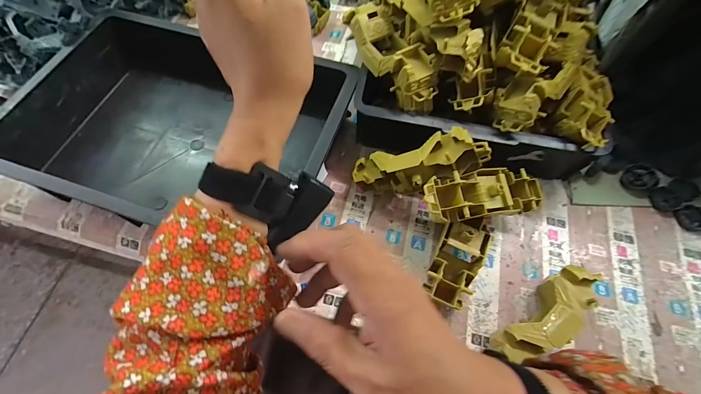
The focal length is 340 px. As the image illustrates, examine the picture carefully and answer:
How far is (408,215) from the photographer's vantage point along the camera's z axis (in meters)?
0.489

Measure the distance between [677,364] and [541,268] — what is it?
0.578 feet

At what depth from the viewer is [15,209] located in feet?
1.621

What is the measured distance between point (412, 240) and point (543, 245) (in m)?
0.182

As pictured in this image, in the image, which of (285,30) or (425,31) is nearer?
(285,30)

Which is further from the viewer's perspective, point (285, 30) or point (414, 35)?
point (414, 35)

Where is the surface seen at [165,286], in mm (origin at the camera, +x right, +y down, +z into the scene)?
(-111, 53, 202)

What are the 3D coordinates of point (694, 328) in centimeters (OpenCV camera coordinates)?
(43.0, 16.4, 42.0)

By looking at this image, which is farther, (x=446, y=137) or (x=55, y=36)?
(x=55, y=36)

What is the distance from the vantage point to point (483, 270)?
1.513ft

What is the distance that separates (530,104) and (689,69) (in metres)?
0.242

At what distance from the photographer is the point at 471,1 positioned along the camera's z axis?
0.383 metres

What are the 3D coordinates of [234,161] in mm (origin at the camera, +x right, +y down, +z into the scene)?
(-76, -23, 222)

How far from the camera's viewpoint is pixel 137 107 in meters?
0.571

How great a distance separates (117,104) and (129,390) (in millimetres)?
544

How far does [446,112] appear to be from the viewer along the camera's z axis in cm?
45.1

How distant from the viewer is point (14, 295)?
1105 millimetres

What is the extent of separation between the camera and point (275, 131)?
0.225m

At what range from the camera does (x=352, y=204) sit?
0.494m

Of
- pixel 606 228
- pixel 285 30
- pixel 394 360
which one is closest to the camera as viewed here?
pixel 394 360

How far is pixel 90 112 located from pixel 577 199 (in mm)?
783

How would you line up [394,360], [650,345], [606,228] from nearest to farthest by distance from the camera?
1. [394,360]
2. [650,345]
3. [606,228]

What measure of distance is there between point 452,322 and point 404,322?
0.268 m
